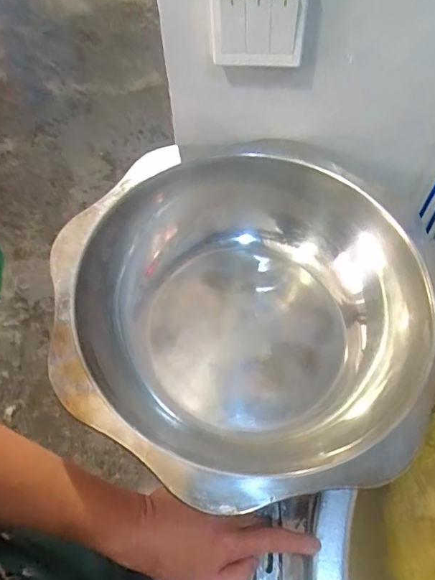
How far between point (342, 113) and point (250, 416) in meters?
0.341

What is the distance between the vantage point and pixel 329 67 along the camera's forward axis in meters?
0.455

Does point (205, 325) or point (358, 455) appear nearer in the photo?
point (358, 455)

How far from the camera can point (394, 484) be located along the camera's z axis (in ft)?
1.716

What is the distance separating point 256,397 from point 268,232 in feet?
0.618

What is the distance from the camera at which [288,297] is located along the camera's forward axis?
22.21 inches

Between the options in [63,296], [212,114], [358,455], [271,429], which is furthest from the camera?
[212,114]

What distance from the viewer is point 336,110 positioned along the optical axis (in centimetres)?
49.8

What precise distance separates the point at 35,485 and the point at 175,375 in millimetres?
179

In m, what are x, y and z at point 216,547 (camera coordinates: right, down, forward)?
(0.000, 0.213, 0.390)

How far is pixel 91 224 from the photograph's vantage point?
1.596 feet

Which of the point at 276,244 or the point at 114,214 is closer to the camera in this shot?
the point at 114,214

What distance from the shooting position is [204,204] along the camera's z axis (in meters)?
0.530

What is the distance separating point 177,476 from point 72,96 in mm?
2082

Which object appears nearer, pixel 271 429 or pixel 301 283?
pixel 271 429

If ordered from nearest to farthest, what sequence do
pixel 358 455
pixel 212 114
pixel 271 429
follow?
pixel 358 455
pixel 271 429
pixel 212 114

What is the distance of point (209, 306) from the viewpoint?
563 millimetres

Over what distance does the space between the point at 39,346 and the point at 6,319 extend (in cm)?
16.1

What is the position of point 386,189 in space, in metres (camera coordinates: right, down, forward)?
(0.219, -0.130, 0.594)

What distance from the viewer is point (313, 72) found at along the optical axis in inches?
18.09

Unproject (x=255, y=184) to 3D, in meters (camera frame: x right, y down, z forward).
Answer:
(0.045, -0.121, 0.534)

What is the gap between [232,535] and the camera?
391 millimetres

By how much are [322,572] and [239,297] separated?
0.295m
